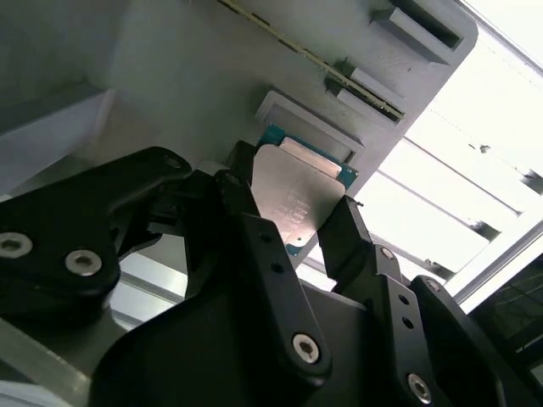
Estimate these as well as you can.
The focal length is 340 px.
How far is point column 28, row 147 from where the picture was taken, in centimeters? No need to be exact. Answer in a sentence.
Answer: The camera sees point column 28, row 147 at a depth of 12cm.
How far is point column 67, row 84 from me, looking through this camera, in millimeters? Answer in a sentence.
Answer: From where the picture was taken, point column 67, row 84 is about 168mm away.
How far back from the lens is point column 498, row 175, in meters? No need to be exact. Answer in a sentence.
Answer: From the lens, point column 498, row 175 is about 0.20m away.
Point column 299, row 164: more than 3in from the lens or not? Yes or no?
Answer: yes
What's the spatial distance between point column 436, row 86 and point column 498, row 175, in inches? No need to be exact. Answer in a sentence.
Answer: As the crow flies, point column 436, row 86 to point column 498, row 175 is 3in.
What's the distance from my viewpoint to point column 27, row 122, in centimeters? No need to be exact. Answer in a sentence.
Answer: Relative to the camera, point column 27, row 122 sits at a depth of 11cm.
